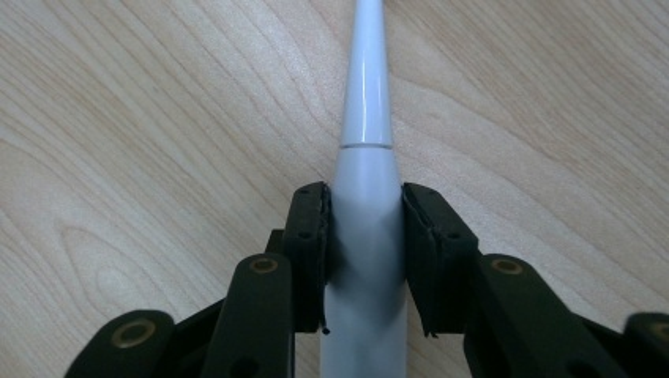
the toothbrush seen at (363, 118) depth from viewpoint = 85 mm
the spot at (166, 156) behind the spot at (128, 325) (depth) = 62 mm
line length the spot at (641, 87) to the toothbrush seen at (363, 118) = 93 mm
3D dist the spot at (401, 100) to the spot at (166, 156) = 83 mm
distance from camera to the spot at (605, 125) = 107 mm
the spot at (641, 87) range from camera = 107 mm
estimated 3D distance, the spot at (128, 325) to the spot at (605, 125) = 137 mm
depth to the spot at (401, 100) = 113 mm
